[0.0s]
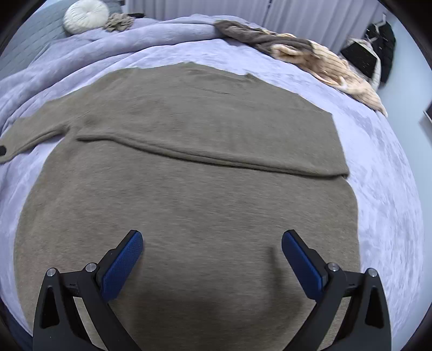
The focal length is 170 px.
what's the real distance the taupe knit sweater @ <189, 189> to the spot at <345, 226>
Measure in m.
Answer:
About 0.185m
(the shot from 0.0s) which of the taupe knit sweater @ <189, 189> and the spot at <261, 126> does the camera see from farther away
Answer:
The spot at <261, 126>
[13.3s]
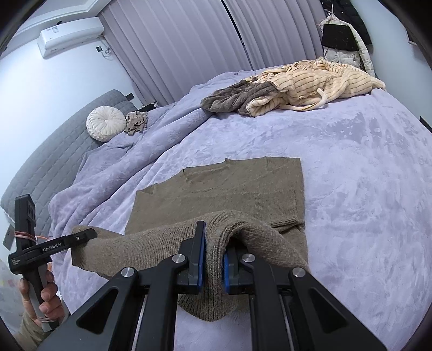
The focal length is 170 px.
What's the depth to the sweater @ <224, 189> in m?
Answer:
About 0.375m
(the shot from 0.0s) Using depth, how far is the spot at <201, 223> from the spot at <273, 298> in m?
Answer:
About 0.094m
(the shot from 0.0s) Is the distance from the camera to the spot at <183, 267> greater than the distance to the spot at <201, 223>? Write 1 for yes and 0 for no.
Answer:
0
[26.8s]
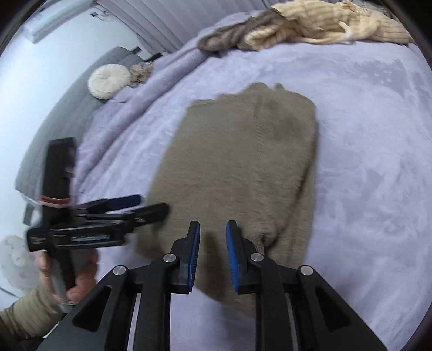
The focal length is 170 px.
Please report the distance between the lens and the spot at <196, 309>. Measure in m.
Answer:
About 0.137m
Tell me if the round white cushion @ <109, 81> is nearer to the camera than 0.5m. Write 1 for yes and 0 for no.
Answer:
0
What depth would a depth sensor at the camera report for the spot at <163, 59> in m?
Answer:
About 1.023m
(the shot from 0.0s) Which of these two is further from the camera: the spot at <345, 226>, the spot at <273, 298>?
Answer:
The spot at <345, 226>
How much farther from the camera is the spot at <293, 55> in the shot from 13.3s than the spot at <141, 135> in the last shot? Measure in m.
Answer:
0.698m
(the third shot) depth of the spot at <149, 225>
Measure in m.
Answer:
About 0.185m
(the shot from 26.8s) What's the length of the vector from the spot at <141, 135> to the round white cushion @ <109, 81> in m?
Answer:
About 1.033m
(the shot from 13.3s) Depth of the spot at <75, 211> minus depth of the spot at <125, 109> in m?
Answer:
About -0.885m
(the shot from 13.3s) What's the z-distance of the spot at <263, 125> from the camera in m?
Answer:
About 0.458m
